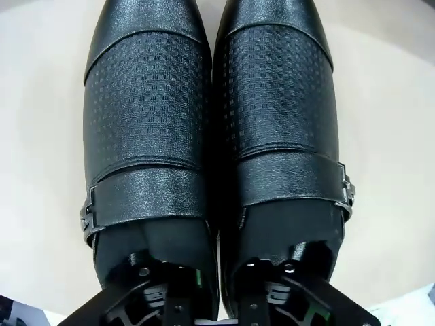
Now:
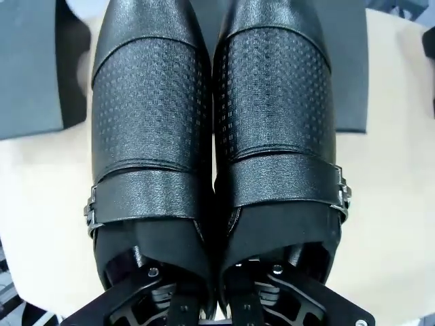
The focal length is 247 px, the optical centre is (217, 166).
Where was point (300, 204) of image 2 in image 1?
moved
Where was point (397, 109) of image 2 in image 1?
out of view
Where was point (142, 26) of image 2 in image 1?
moved
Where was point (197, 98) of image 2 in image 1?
moved
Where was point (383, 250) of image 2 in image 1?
out of view
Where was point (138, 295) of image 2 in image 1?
on the gripper
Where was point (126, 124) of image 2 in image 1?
moved
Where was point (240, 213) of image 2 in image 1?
moved
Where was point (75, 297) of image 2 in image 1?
[42, 270]
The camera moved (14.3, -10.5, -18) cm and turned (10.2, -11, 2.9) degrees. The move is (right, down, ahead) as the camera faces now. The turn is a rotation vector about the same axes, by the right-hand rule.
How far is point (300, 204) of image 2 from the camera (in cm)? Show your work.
In image 1: it moved, so can't triangulate
Depth by eye ≈ 10.1 cm
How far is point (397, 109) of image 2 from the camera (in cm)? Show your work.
In image 1: out of view, so can't triangulate
Depth by eye ≈ 30.8 cm
